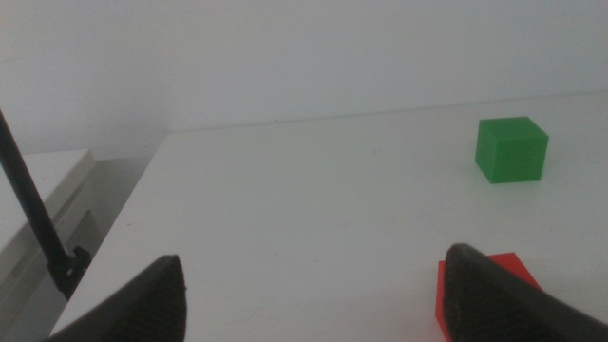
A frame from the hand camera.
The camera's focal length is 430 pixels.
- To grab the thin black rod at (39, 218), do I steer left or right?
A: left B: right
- A
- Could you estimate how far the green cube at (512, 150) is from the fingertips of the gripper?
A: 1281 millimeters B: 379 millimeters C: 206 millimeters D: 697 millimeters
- B
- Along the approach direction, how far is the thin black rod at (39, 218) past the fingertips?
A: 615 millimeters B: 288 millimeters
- B
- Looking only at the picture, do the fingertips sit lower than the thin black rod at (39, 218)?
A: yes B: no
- A
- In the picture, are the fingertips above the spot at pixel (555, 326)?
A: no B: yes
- B
